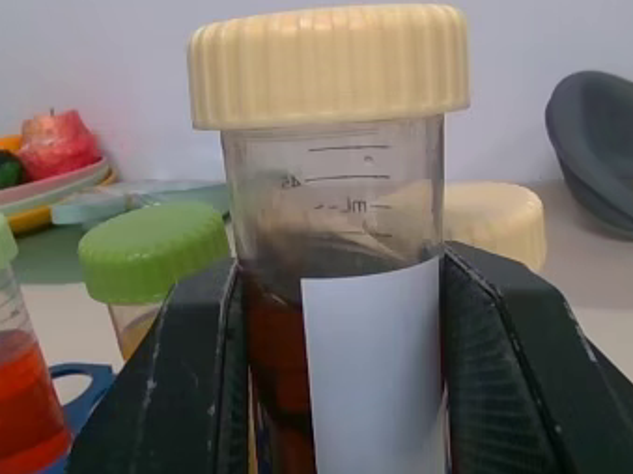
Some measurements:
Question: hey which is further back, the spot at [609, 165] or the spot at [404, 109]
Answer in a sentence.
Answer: Seen from the camera, of the spot at [609, 165] and the spot at [404, 109] the further one is the spot at [609, 165].

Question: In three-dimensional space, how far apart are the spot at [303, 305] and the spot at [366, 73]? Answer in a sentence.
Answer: The straight-line distance between the spot at [303, 305] and the spot at [366, 73] is 2.6cm.

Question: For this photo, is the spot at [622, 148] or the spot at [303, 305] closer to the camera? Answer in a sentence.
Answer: The spot at [622, 148] and the spot at [303, 305] differ in depth, and the closer of them is the spot at [303, 305].

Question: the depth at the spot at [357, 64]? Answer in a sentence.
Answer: Looking through the camera, the spot at [357, 64] is about 7.8cm away.

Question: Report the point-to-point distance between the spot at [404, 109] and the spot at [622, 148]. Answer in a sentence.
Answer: Going straight from the spot at [404, 109] to the spot at [622, 148] covers 43.2cm.

